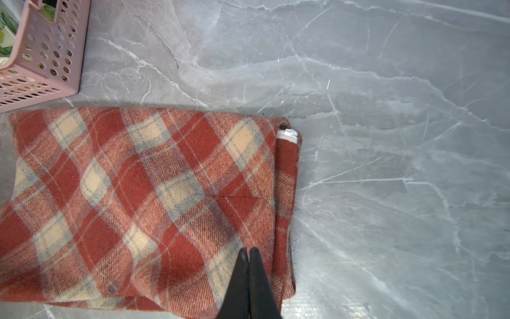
(1) Does the plaid cloth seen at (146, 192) lie on the left-hand or right-hand side of the gripper? Tell me briefly.
Solution: Left, as far as I can tell.
(2) Does the pink perforated basket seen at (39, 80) lie on the left-hand or right-hand side of the gripper? Tell me briefly.
Solution: Left, as far as I can tell.
(3) As viewed from the wrist camera, by how much is the pink perforated basket above or below the gripper's line? Answer in a sentence.
Solution: Jog 2.4 in up.
(4) How far in front of the tool tip does the plaid cloth sit along the gripper's axis, ignoring sideways offset? Tell me briefly.
Solution: The plaid cloth: 4.0 in.
(5) how far ahead of the gripper tips is the pink perforated basket along its axis
Answer in a sentence.
Solution: It's 8.6 in.
